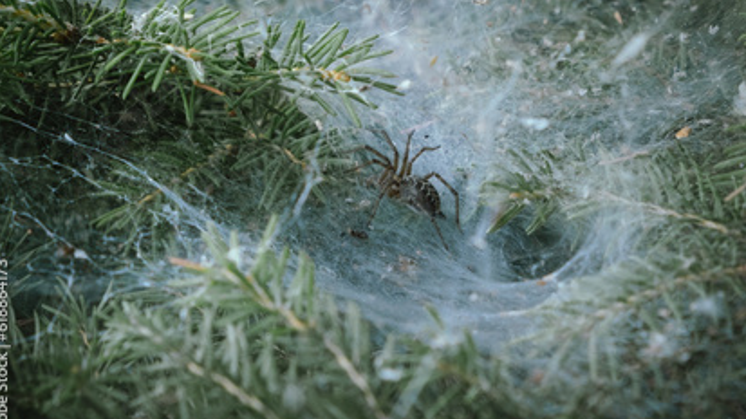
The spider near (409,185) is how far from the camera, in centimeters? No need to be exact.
16 cm.

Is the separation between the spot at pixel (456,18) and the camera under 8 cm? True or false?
False.

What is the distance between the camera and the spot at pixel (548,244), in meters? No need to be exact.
0.15 m.

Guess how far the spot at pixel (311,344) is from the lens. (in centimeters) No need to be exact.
8 cm.

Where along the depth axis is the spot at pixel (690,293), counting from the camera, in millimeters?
98 mm.

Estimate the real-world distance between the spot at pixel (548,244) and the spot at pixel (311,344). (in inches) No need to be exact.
3 in.

